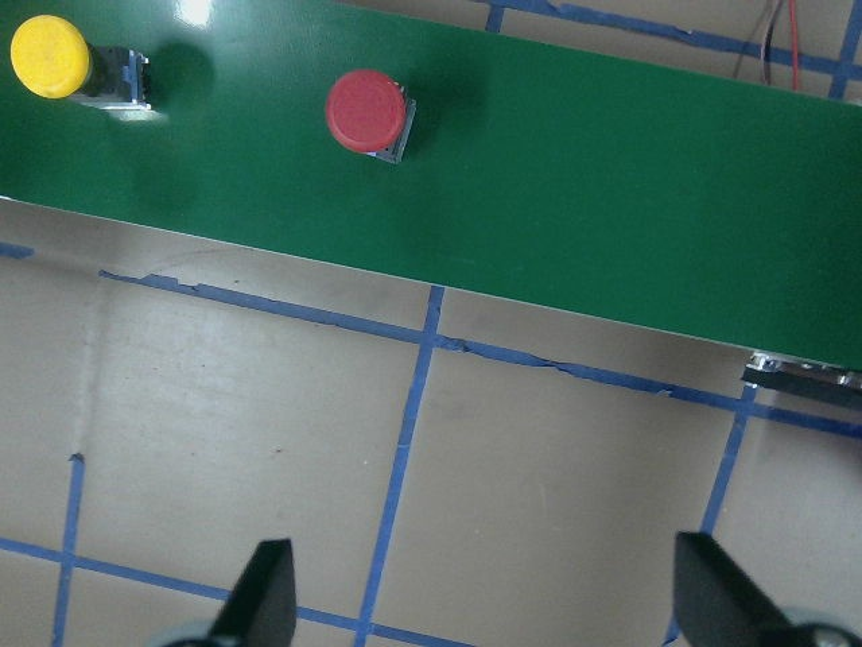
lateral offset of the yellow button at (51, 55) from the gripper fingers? 20.1 cm left
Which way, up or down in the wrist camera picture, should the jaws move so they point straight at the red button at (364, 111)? up
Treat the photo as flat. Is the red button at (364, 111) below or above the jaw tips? above
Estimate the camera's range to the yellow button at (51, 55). 30.8 cm
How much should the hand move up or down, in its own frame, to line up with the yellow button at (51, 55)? 17.3 cm up
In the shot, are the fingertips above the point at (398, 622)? yes
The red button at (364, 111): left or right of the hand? left
